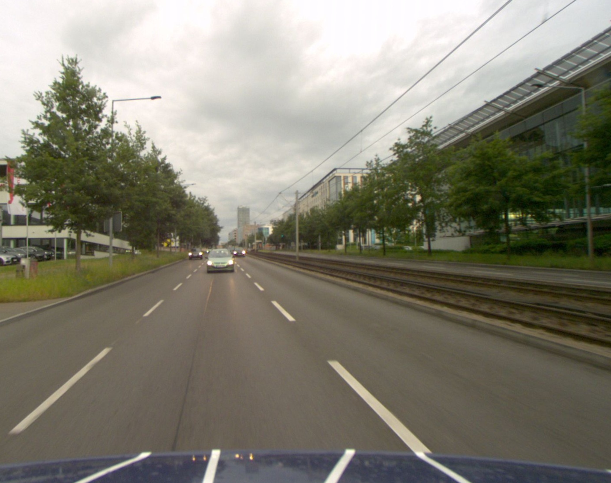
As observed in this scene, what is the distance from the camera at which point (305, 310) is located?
10.5 m

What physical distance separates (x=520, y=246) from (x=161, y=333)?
1665 inches

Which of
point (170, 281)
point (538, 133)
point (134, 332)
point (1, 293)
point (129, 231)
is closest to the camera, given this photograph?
point (134, 332)

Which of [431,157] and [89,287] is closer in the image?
[89,287]

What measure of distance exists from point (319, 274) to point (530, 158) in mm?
21819

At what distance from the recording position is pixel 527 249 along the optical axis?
43186 millimetres

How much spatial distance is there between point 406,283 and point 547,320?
8128 mm

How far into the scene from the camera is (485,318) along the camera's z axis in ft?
30.9

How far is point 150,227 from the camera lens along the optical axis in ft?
97.3

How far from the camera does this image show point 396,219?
4604 cm

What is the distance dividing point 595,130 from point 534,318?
1843 centimetres

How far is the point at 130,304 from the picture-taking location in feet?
37.5

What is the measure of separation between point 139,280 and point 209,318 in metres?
13.2

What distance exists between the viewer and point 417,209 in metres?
50.1

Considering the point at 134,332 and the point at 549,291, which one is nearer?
the point at 134,332

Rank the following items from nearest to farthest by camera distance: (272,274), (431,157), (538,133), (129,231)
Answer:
1. (272,274)
2. (129,231)
3. (431,157)
4. (538,133)

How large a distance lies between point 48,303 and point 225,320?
6.90 metres

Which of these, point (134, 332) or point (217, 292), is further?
point (217, 292)

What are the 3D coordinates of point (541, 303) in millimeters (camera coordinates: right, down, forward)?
(5941, 1659, 12116)

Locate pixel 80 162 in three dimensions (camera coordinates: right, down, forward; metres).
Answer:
(-9.32, -3.29, 14.85)

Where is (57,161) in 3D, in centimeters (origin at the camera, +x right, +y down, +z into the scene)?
(-1199, -391, 1707)

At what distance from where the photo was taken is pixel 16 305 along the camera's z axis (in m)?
10.5

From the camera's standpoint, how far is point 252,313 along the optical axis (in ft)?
32.3
